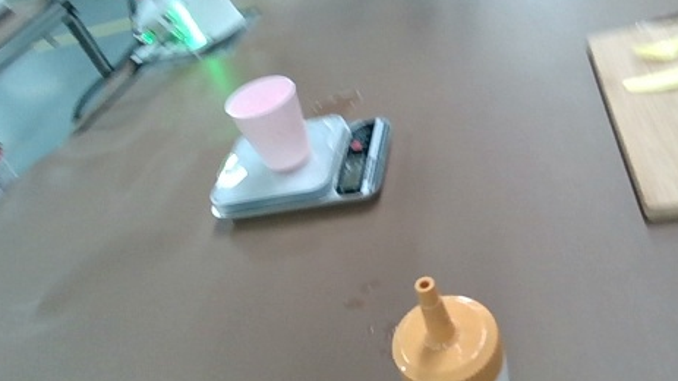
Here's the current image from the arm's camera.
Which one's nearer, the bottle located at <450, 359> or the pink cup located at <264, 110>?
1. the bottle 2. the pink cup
1
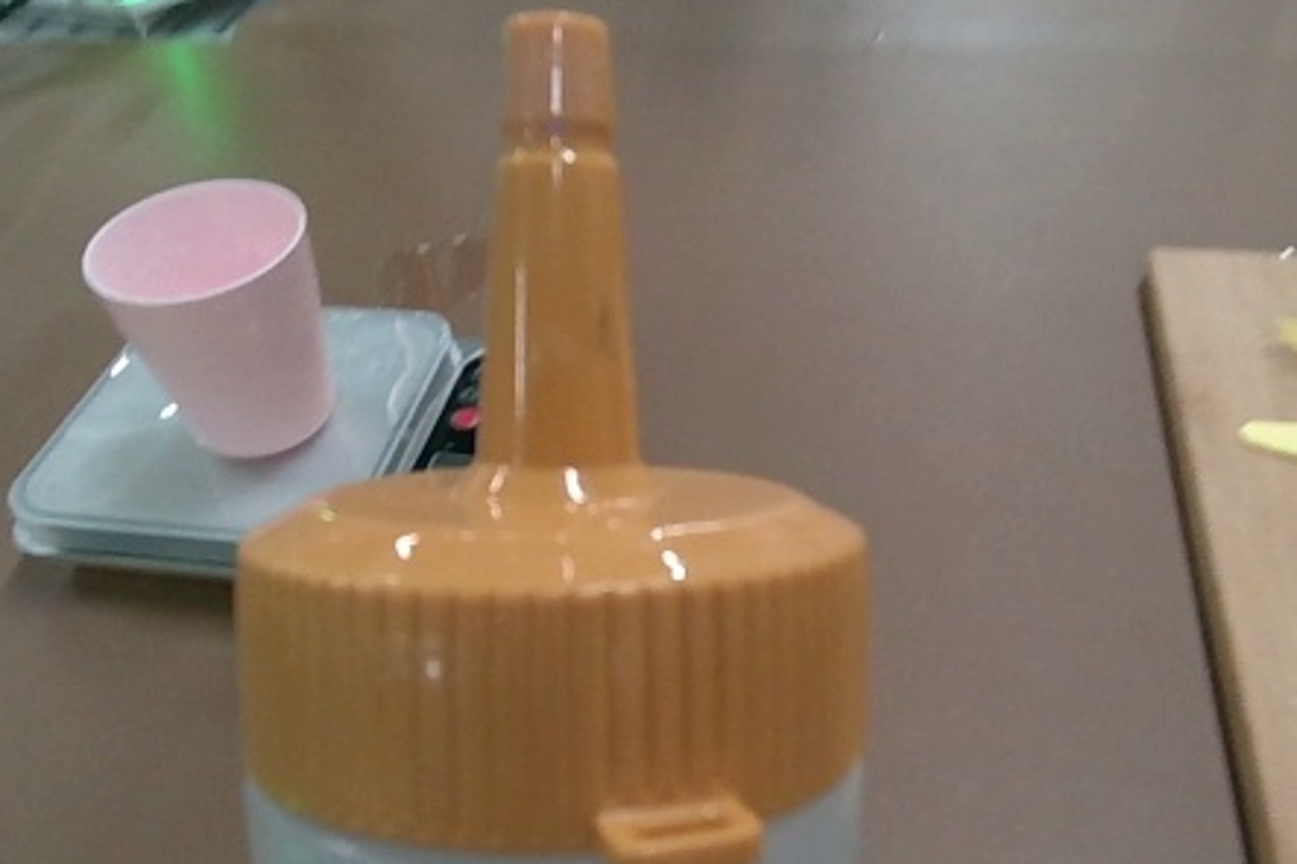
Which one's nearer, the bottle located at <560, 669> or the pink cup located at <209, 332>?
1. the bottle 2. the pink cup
1
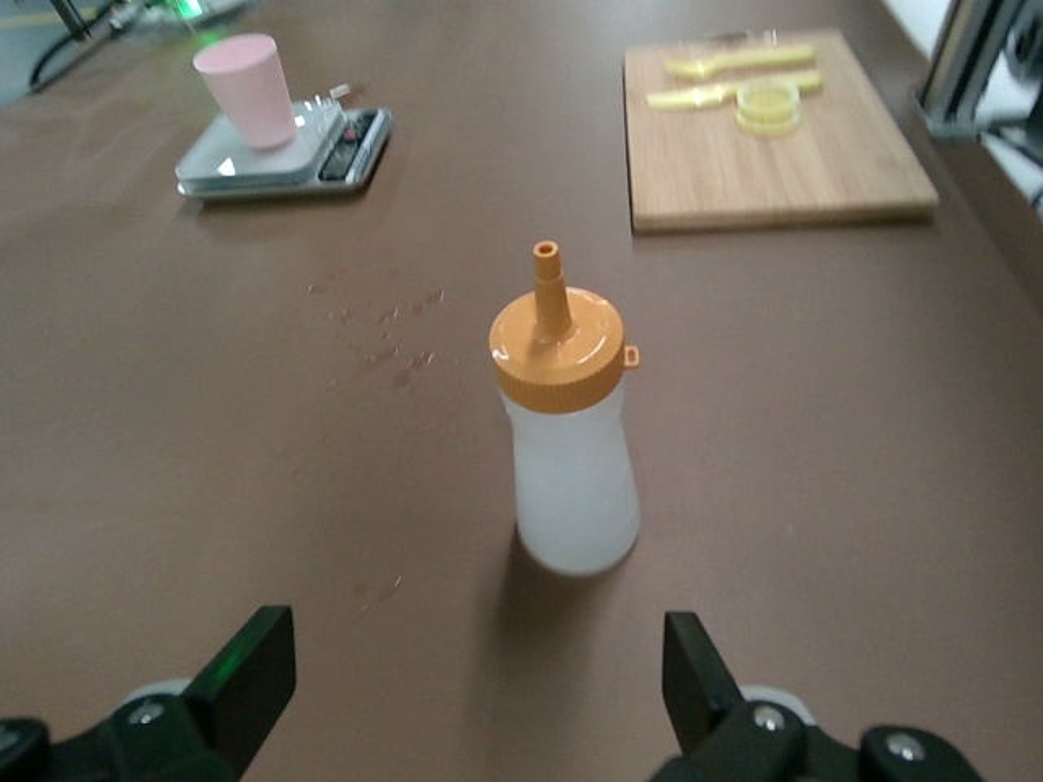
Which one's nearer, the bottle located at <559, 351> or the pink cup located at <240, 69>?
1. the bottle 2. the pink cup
1
